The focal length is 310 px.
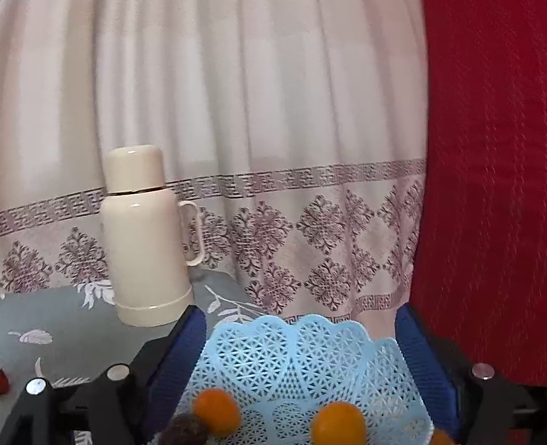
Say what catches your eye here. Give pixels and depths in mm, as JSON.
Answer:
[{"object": "light blue lattice basket", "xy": [330, 358], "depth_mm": 251}, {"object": "passion fruit", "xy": [183, 439], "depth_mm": 160}]

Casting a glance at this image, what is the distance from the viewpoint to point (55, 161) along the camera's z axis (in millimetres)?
538

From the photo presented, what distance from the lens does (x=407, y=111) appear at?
3.024 ft

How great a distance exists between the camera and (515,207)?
668mm

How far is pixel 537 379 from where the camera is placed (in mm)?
531

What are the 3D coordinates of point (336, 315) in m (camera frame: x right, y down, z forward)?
(0.169, 0.255, 0.818)

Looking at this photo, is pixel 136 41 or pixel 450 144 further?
pixel 450 144

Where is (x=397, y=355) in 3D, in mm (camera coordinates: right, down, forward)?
(88, 97, 201)

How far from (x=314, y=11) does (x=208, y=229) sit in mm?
637

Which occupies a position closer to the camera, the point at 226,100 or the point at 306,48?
the point at 226,100

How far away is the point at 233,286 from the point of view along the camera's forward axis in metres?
0.539

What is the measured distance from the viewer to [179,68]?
628 millimetres

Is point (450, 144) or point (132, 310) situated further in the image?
point (450, 144)

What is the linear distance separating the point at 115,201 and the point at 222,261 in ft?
1.260

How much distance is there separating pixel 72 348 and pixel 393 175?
89.4 centimetres

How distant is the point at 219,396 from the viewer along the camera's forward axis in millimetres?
209

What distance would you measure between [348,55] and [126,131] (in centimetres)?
62.6

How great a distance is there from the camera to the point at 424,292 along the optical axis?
96.3cm
